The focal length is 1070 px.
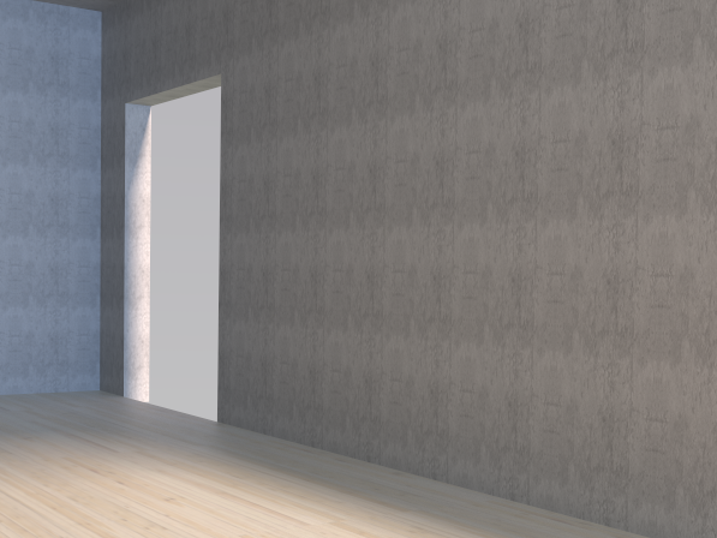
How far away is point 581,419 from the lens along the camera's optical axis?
3933 mm

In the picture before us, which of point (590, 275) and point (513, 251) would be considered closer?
point (590, 275)

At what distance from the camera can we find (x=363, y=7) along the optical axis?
5159mm

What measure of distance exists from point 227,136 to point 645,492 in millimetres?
3501

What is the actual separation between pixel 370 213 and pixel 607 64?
60.2 inches

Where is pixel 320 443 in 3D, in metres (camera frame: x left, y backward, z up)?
(0.20, -5.40, -0.89)

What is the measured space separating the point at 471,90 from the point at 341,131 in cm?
97

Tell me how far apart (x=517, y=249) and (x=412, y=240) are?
2.24 feet

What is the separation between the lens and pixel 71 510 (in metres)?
3.90

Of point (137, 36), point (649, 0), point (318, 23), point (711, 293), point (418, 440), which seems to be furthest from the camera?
point (137, 36)

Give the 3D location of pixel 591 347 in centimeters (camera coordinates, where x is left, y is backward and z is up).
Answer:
(-86, -390, -29)

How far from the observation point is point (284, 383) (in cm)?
570

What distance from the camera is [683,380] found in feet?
11.7

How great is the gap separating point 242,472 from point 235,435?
1.10 m

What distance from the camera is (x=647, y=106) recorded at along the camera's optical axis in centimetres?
373

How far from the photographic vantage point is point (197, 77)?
6.60 metres

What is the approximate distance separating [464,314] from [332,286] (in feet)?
3.36

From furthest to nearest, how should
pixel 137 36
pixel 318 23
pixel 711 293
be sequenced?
1. pixel 137 36
2. pixel 318 23
3. pixel 711 293

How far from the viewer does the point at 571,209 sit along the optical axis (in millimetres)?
4010

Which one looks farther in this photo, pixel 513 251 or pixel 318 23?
pixel 318 23

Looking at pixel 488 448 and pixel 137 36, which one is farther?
pixel 137 36

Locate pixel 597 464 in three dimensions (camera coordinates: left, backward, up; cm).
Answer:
(-88, -386, -72)

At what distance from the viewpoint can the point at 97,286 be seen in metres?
7.88
